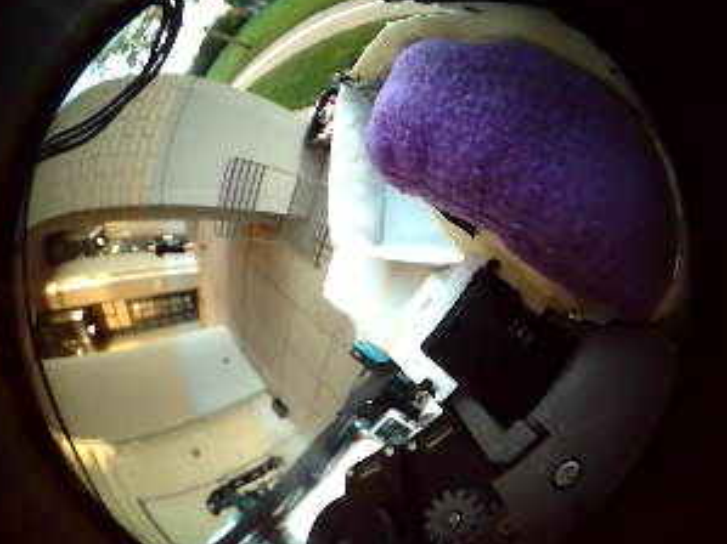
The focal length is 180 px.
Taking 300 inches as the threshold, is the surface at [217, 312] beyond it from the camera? no
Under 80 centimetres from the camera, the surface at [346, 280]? yes
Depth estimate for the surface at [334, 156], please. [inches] 10.1 inches
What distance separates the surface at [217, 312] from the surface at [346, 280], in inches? 191.4 inches
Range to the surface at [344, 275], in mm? 454 millimetres
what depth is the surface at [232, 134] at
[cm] 81.0 centimetres
